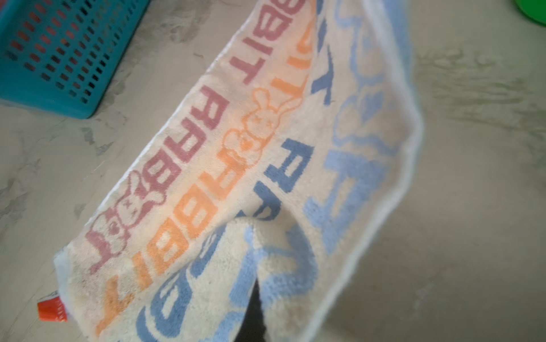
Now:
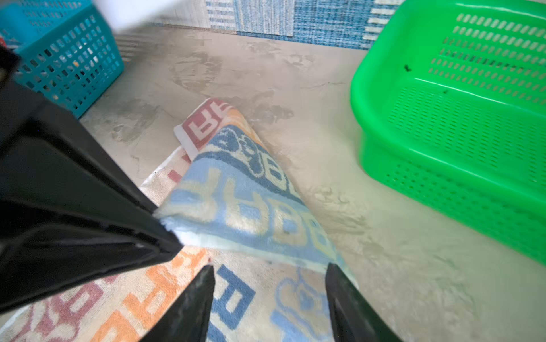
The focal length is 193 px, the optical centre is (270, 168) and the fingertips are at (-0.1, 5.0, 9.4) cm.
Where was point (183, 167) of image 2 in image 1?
[246, 53]
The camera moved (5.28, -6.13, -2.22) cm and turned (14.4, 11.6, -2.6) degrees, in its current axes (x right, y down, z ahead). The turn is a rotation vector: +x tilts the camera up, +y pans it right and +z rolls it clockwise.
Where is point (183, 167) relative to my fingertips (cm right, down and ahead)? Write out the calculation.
Match in image 1: (246, 53)
Lens distortion: small, but non-square pixels can throw off triangulation
Estimated depth ~ 25.3 cm
Right of the camera = (x - centre x) * depth / focal length = (183 - 270) * 25.3 / 193 = -11.4 cm
Down from the camera = (y - centre y) * depth / focal length = (167 - 168) * 25.3 / 193 = -0.1 cm
From the fingertips = (right, down, depth) - fingertips = (-11.4, -0.1, 25.3) - (-0.1, 5.0, 9.4) = (-11.3, -5.1, 15.9) cm
Between the fingers? no
